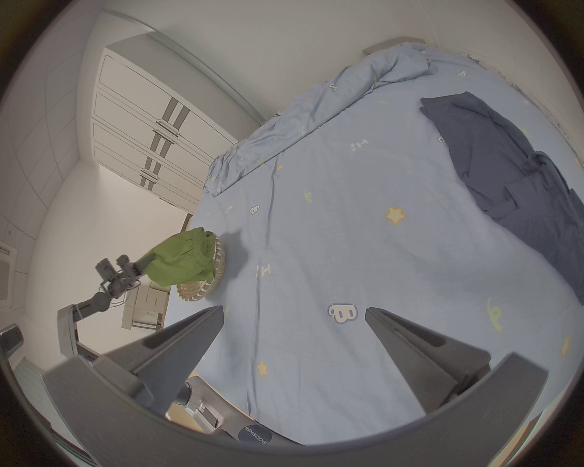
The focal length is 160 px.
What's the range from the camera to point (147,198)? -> 260.9 centimetres
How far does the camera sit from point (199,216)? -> 105.2 centimetres
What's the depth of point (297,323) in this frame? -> 29.1 centimetres
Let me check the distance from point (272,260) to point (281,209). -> 15.7 centimetres
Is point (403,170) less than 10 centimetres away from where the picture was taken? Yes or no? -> no
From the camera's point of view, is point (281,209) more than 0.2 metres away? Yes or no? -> yes
